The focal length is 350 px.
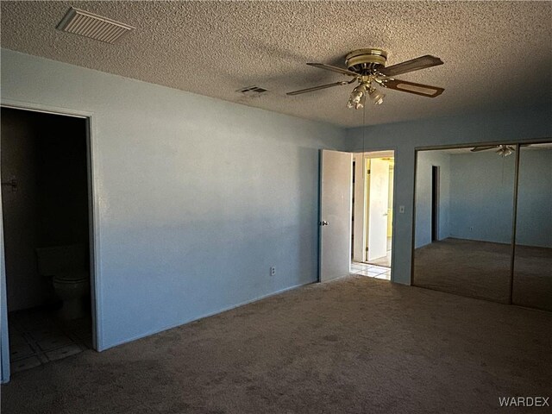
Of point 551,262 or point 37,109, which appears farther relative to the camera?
point 551,262

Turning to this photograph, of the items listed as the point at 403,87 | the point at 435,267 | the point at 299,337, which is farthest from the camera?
the point at 435,267

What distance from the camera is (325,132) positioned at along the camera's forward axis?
16.9 ft

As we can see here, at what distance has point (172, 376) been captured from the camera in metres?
2.56

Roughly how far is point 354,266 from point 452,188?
217 centimetres

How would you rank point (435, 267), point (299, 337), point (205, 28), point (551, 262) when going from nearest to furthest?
point (205, 28) < point (299, 337) < point (551, 262) < point (435, 267)

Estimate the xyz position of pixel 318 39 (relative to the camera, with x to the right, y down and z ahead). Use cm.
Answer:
(27, -104, 216)

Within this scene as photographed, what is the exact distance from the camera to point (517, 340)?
319 centimetres

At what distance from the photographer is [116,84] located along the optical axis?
115 inches

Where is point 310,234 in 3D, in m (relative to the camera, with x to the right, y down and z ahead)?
(0.50, 0.39, 4.98)

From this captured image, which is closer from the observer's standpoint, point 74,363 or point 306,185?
point 74,363

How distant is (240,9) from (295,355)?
2532 millimetres

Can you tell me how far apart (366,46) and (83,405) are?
2941 millimetres

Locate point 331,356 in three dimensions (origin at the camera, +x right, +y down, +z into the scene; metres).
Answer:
(0.46, 1.24, 2.87)

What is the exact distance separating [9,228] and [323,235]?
3830 millimetres

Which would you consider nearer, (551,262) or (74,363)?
(74,363)

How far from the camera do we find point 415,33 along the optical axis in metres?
2.08

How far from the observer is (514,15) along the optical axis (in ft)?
6.03

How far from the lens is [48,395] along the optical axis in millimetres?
2324

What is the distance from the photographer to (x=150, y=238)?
3205 mm

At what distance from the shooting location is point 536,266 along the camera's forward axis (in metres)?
4.21

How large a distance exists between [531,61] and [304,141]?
2711mm

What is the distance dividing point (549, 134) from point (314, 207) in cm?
286
